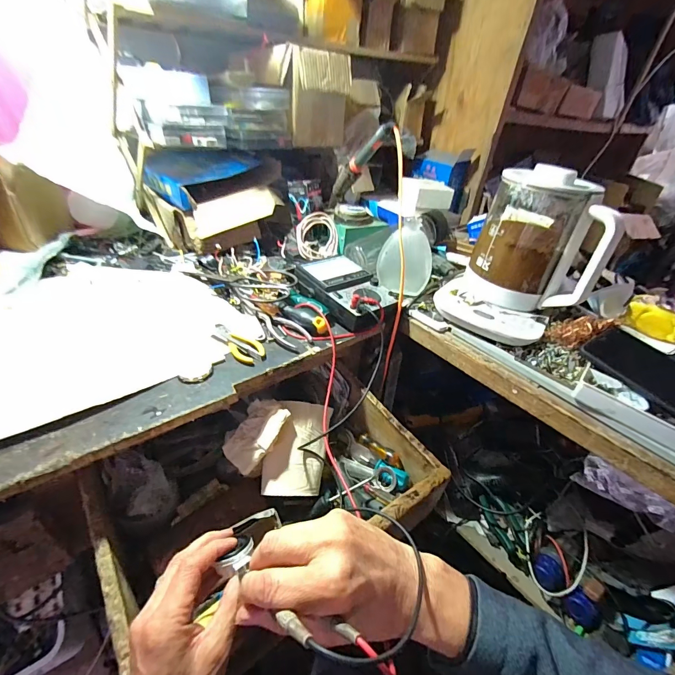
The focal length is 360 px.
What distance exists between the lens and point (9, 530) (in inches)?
15.39

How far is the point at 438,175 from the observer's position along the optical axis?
994 millimetres

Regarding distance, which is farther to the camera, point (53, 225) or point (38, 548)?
point (53, 225)

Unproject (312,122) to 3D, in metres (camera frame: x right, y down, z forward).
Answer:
(-0.050, -0.424, 0.703)

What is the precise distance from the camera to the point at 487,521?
27.56 inches

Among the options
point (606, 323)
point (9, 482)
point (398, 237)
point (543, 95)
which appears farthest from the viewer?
point (543, 95)

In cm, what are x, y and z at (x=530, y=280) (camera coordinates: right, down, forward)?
(31.2, -9.1, 57.6)

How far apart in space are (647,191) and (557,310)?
4.872 ft

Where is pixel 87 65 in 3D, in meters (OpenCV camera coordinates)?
(-0.523, -0.570, 0.746)

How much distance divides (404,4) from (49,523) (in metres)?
1.153

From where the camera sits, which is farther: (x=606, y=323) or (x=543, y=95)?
(x=543, y=95)

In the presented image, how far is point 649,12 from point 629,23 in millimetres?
71

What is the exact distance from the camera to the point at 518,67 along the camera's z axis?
856mm

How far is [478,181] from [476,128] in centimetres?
13.2

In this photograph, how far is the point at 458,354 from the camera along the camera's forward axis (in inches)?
21.34

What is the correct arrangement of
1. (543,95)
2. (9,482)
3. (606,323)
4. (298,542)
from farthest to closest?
(543,95), (606,323), (9,482), (298,542)

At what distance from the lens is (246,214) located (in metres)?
0.700

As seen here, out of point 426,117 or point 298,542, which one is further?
point 426,117

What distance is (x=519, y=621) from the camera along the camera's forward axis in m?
0.273

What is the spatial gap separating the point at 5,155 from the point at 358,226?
59.4cm

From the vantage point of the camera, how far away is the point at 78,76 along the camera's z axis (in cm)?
74.6

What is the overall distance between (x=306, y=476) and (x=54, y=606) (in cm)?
56.0

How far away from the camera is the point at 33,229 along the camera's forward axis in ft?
2.071
